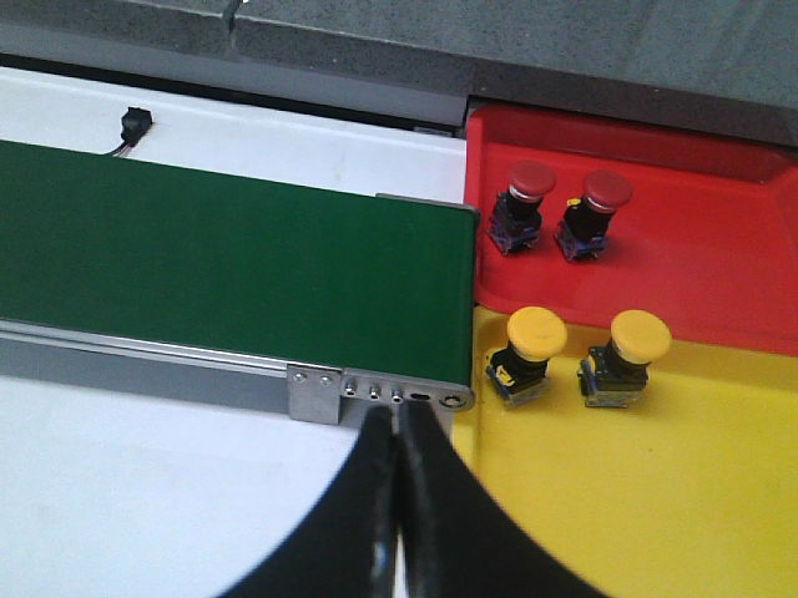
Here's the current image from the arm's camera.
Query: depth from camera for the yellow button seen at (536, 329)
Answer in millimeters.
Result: I'd estimate 384 millimeters.
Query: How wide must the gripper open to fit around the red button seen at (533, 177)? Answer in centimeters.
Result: Approximately 3.4 centimeters.
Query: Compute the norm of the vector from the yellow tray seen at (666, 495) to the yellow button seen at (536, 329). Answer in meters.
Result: Around 0.141 meters, point to point.
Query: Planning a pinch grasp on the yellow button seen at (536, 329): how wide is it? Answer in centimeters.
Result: The yellow button seen at (536, 329): about 3.6 centimeters.
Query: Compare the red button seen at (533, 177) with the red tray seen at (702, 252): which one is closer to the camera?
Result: The red button, it seems.
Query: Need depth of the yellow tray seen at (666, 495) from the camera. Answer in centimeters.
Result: Close to 40.2 centimeters.
